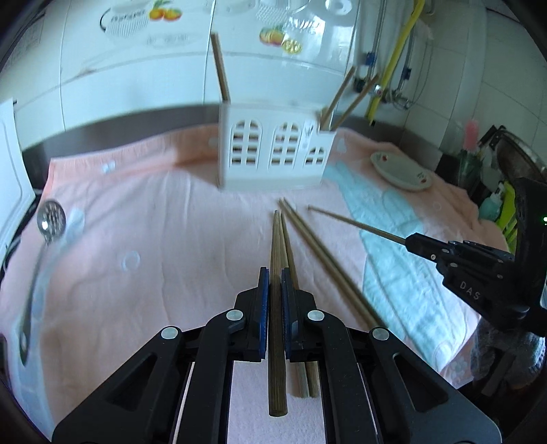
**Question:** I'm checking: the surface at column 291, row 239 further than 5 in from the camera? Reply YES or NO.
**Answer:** YES

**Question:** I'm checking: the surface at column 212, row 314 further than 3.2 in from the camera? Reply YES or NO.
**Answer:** YES

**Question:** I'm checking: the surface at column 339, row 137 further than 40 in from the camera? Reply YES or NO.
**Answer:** NO

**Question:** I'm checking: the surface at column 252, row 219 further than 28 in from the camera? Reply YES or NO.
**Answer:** NO

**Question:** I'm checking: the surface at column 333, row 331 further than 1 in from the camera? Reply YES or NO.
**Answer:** YES

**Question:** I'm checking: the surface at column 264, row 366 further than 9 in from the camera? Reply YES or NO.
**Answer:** NO

